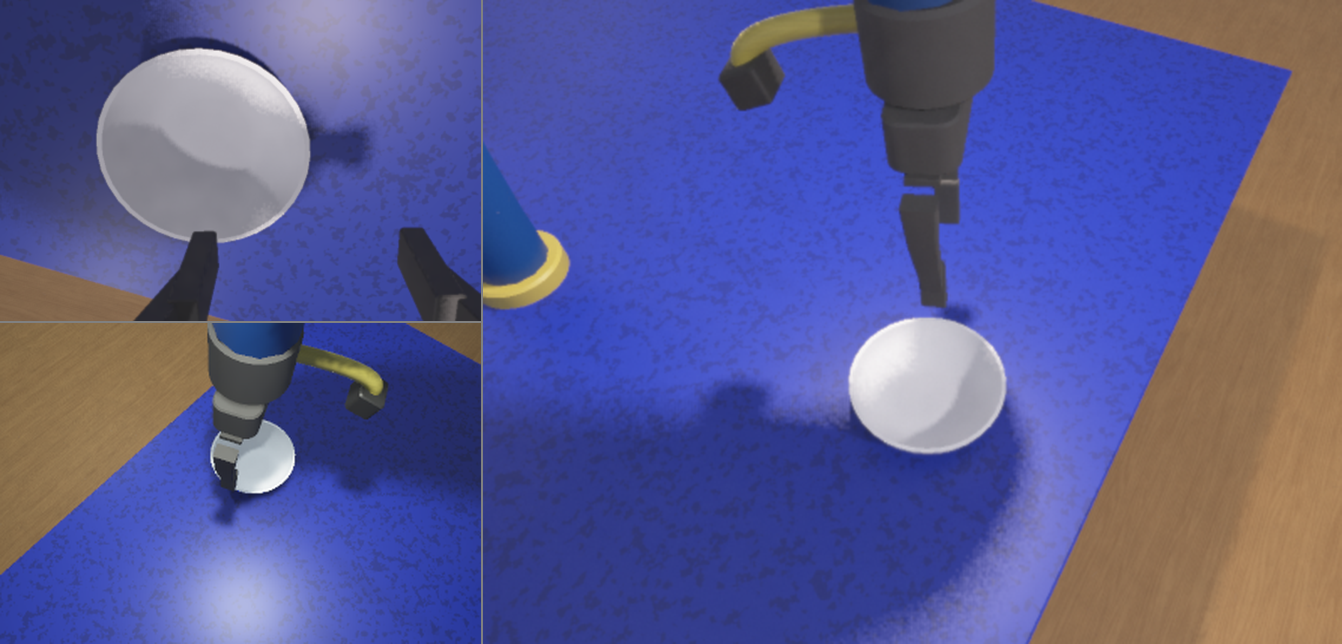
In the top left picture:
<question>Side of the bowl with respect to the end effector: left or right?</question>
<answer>left</answer>
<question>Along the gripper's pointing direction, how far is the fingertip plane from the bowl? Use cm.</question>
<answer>11.5 cm</answer>
